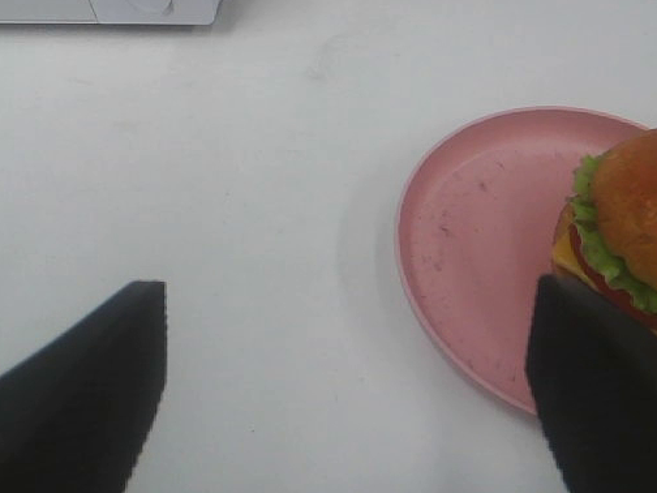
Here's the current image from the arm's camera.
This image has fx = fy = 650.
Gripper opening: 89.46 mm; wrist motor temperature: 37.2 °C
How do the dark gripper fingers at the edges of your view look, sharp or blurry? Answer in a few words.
Blurry and out of focus.
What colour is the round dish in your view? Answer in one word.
Pink
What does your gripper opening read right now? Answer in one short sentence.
My gripper opening reads 89.46 mm.
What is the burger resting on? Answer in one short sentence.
The burger is resting on a plate.
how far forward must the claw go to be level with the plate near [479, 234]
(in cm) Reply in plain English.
Depth-wise, along the approach, the plate near [479, 234] lies in front of the fingers by 25.0 centimetres.
